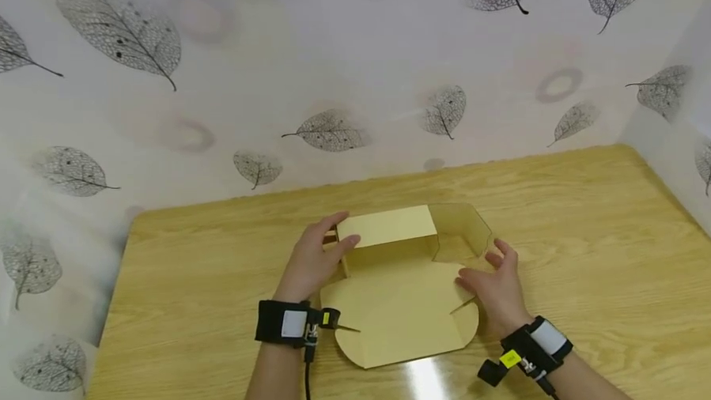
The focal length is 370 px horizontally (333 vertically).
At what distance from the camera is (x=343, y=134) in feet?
2.055

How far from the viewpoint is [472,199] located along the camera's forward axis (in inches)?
26.56

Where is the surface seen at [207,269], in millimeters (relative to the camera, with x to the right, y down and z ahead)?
(-242, 126, 631)

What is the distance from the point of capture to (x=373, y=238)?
537mm

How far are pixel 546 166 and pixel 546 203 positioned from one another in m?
0.105

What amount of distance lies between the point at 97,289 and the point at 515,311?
2.038 feet

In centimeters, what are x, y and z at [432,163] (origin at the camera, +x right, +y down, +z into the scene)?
(15.0, -7.8, 72.5)

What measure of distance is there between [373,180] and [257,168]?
21.7cm

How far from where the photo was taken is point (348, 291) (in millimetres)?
586

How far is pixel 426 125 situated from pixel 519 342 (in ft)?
1.281

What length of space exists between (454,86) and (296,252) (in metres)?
0.354

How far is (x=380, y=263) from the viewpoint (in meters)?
0.610

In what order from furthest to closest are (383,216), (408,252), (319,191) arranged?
(319,191), (408,252), (383,216)

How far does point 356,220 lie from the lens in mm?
555

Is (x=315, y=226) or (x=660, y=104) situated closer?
(x=315, y=226)

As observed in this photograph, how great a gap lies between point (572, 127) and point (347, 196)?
17.53 inches

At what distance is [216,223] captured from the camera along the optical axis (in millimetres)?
700

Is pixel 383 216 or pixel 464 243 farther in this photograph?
pixel 464 243

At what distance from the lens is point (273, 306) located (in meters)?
0.443

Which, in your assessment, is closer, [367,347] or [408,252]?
[367,347]

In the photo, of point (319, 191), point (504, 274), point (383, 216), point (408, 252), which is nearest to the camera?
point (504, 274)

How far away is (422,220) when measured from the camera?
1.774 feet

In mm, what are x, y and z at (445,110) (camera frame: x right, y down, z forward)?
(144, -158, 595)
